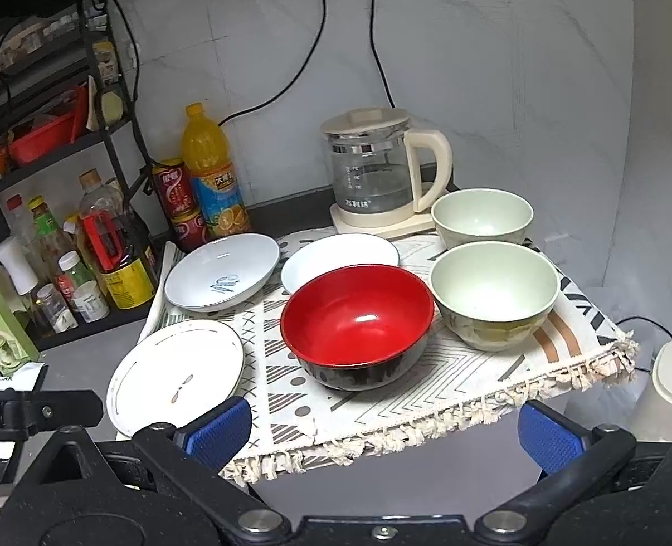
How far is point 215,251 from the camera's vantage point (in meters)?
0.719

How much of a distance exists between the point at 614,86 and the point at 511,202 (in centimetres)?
58.9

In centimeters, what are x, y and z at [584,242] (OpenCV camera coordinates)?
(71.4, -9.9, 104.7)

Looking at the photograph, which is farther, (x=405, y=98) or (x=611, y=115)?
(x=611, y=115)

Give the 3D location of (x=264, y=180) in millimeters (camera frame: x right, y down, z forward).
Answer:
(-141, -182, 796)

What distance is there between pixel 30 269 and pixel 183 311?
1.073 feet

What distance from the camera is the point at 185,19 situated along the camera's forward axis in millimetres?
598

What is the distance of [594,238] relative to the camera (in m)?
1.043

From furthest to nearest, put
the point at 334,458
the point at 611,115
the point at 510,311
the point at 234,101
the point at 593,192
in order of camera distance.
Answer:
the point at 593,192, the point at 611,115, the point at 234,101, the point at 510,311, the point at 334,458

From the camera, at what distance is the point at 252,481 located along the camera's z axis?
0.394 metres

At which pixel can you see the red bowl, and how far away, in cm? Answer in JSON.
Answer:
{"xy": [358, 321], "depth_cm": 50.4}

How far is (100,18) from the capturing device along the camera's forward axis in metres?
0.513

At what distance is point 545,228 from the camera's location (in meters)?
0.991

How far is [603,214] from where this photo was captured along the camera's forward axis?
3.295ft

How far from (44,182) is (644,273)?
149.8 centimetres

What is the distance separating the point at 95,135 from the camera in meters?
0.519

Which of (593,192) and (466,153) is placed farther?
(593,192)

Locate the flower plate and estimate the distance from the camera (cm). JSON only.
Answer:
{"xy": [176, 374], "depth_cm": 50.9}

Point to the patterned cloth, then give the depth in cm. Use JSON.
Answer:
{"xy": [417, 390], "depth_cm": 42.7}

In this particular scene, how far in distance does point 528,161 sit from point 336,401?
750 millimetres
